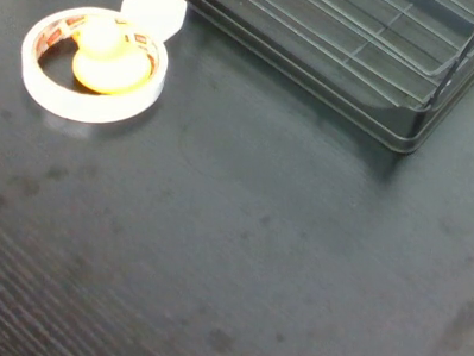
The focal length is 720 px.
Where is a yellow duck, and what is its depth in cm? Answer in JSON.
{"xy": [111, 66], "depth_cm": 50.2}
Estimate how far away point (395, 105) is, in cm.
56.6
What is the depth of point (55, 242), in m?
0.422
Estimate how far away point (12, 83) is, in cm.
49.0
